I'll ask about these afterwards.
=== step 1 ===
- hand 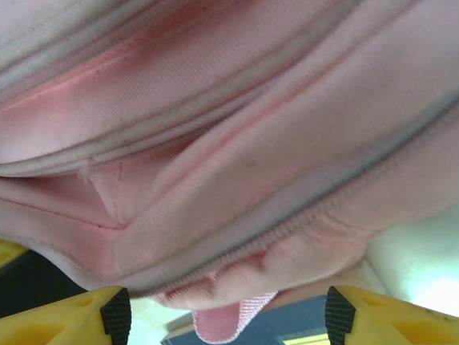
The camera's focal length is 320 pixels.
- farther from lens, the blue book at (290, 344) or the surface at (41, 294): the blue book at (290, 344)
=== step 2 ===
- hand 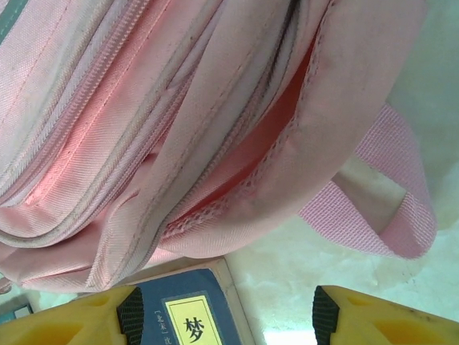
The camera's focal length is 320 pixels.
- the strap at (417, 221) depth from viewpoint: 13.5 cm
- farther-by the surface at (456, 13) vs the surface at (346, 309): 5.5 cm
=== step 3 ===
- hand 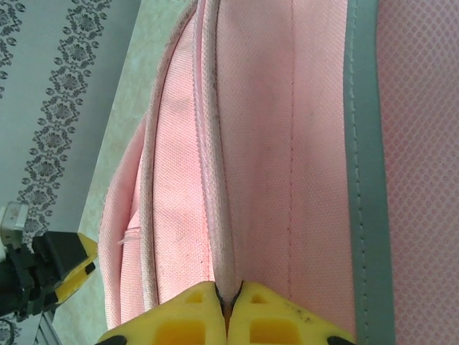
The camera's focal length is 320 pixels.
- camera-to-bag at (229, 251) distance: 8.9 cm
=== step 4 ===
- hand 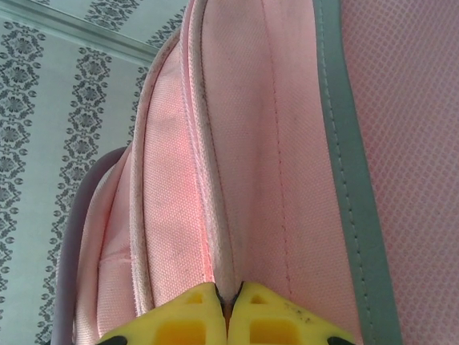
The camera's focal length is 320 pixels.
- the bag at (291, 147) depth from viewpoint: 11.4 cm
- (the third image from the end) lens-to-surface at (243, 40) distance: 10.0 cm
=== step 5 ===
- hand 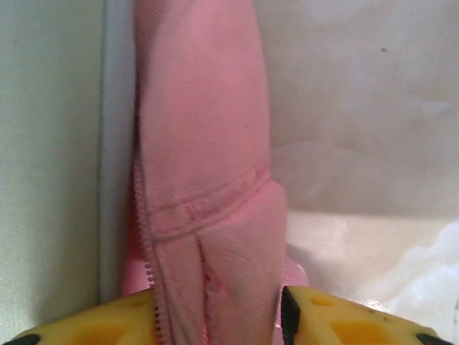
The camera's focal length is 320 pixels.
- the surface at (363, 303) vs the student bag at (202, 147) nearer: the student bag at (202, 147)
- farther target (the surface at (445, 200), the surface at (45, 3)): the surface at (445, 200)
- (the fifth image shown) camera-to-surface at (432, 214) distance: 11.2 cm
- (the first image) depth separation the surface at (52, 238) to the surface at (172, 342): 6.3 cm
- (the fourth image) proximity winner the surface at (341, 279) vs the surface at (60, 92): the surface at (341, 279)
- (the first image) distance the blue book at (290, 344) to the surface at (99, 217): 9.5 cm
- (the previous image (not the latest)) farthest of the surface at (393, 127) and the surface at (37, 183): the surface at (37, 183)
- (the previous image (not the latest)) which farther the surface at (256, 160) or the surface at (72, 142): the surface at (72, 142)
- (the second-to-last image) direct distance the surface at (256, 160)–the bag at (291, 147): 1.4 cm
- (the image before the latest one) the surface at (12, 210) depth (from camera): 62.3 cm
